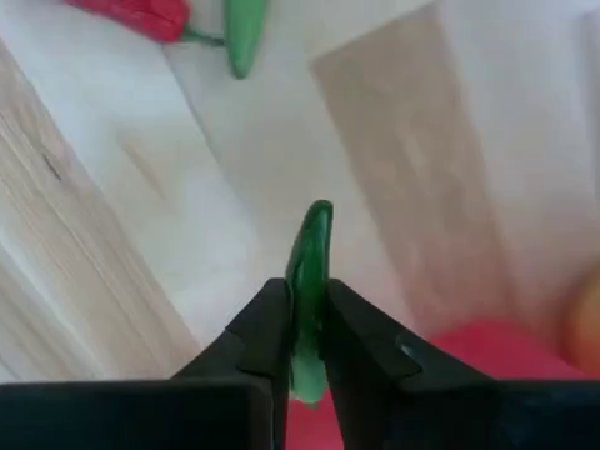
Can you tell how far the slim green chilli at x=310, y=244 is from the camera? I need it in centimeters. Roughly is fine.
10
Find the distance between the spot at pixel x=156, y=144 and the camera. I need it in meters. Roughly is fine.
0.14
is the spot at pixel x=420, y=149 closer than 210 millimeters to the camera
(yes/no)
Yes.
